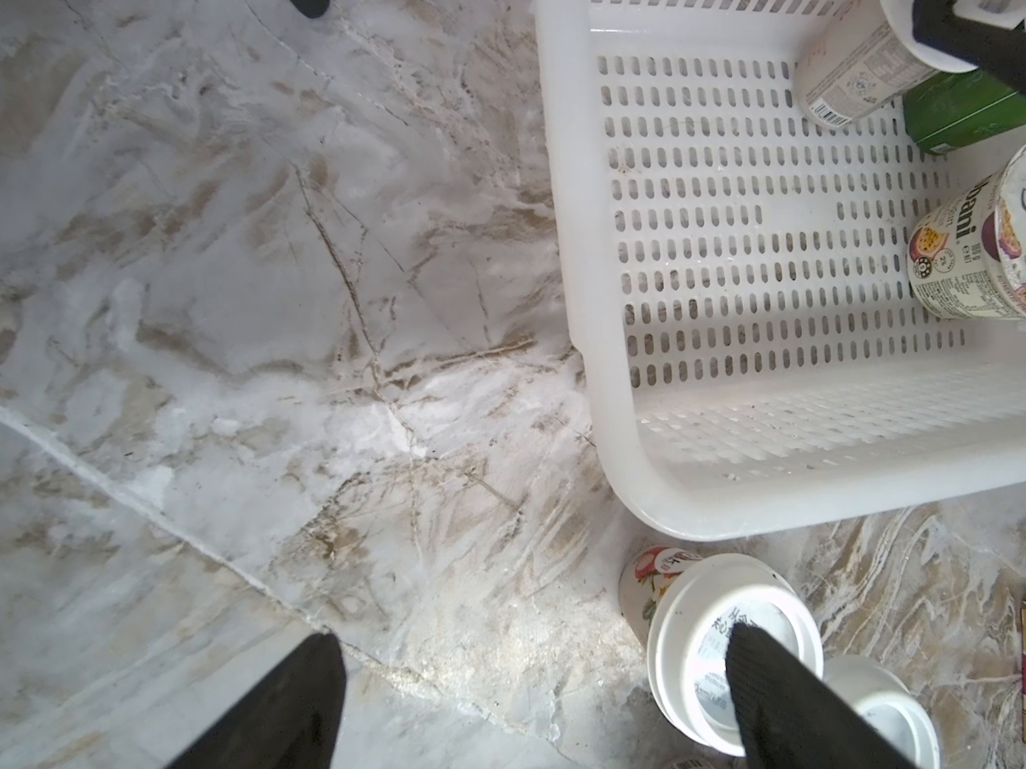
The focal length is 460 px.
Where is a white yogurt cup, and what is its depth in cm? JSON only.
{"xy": [686, 596], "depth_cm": 17.8}
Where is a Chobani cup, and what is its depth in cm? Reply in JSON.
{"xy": [1021, 252], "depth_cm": 22.4}
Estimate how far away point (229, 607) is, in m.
0.21
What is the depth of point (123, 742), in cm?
19.7
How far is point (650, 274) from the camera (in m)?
0.24
